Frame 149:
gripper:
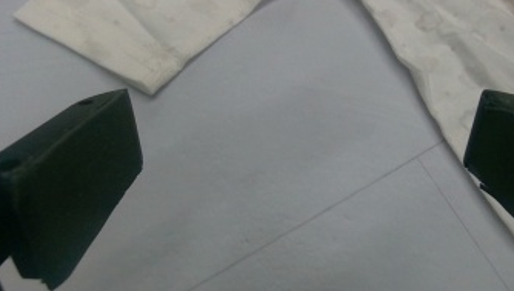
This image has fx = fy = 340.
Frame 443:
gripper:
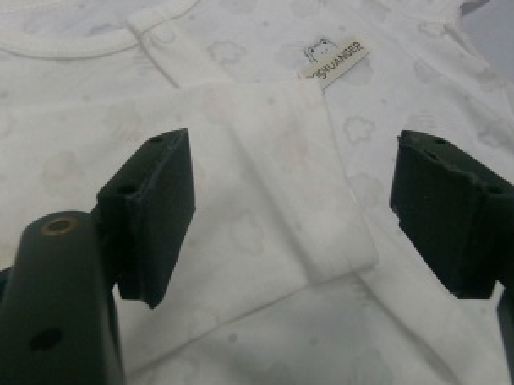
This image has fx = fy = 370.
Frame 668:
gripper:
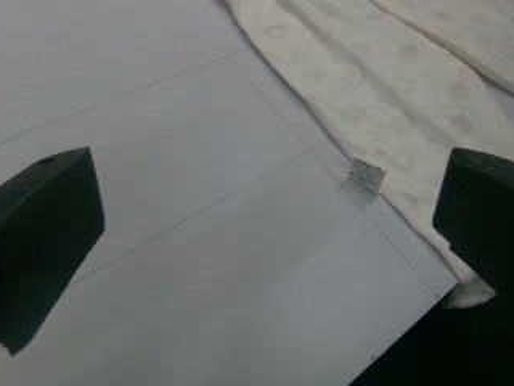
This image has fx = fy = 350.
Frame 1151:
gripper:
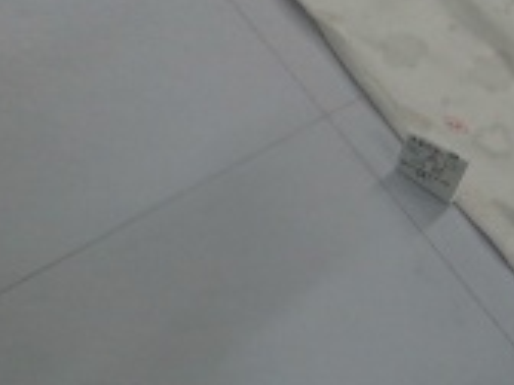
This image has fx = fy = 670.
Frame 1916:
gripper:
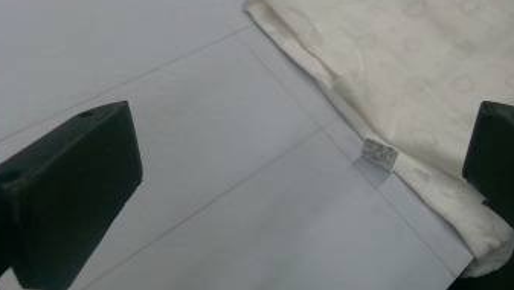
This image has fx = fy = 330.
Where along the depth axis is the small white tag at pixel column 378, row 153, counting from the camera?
18.2cm.
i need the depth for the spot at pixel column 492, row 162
7.4cm.
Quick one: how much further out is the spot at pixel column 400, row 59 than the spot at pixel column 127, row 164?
14.1cm.
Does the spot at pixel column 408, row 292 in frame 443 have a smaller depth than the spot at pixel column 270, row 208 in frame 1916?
Yes.
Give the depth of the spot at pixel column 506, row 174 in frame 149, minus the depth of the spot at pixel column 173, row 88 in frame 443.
-8.5cm.
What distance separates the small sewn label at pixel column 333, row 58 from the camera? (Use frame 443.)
17.6cm.
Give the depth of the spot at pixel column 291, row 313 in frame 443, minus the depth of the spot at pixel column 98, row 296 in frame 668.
-2.5cm.
